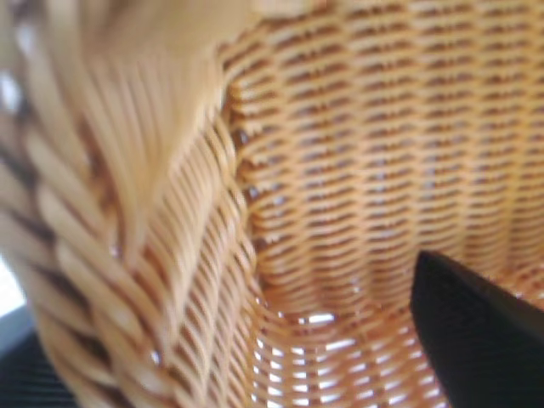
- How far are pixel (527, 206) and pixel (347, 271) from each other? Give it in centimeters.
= 7.7
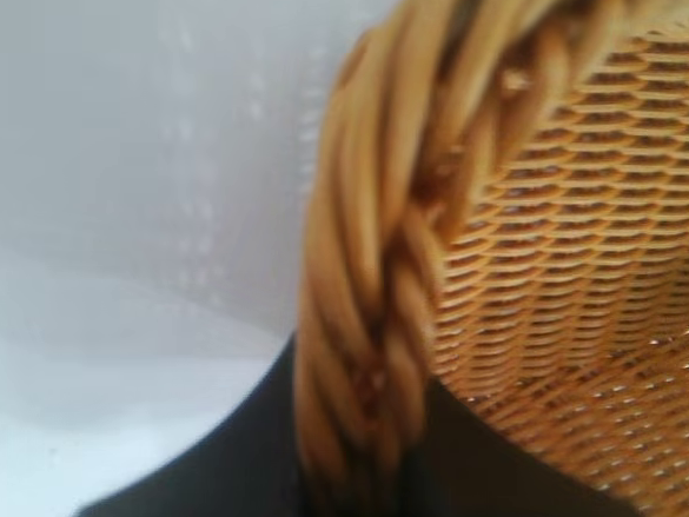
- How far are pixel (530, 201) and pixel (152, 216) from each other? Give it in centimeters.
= 9.9
